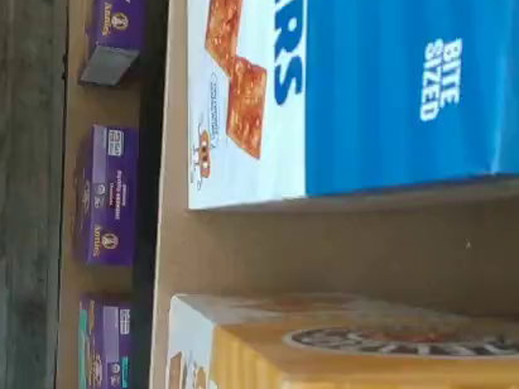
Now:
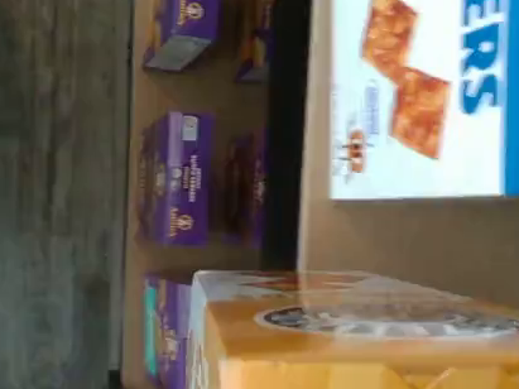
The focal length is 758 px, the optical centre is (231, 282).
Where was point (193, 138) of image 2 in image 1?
[118, 153]
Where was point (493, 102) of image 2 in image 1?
[298, 90]
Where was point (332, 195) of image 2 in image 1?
[190, 204]
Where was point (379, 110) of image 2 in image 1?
[218, 106]
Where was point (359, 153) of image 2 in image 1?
[206, 156]
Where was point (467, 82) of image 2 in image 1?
[279, 68]
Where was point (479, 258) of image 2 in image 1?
[360, 275]
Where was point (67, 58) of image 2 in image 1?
[1, 73]
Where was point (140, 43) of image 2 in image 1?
[75, 57]
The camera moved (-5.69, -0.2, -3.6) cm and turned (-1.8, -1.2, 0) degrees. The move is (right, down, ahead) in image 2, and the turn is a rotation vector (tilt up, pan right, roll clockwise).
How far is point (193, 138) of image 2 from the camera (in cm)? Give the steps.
In image 1: (118, 153)
Lens distortion: small
With the camera's turn undone = (118, 153) rotated by (1.8, 1.2, 0) degrees = (134, 129)
Parallax in x = 134 − 193 = -59 px
Pixels from centre = 134 − 231 = -97 px
Depth = (focal length × move right − pixels from centre × move ahead) / parallax = (758 × (-5.69) − (-97) × (-3.6)) / (-59) = (-4313.02 − 349.2) / (-59) = -4662.22 / (-59) = 79.0 cm
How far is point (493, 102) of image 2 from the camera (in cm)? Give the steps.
In image 1: (298, 90)
Lens distortion: small
With the camera's turn undone = (298, 90) rotated by (1.8, 1.2, 0) degrees = (315, 64)
Parallax in x = 315 − 493 = -178 px
Pixels from centre = 315 − 231 = 84 px
Depth = (focal length × move right − pixels from centre × move ahead) / parallax = (758 × (-5.69) − 84 × (-3.6)) / (-178) = (-4313.02 − (-302.4)) / (-178) = -4010.62 / (-178) = 22.5 cm
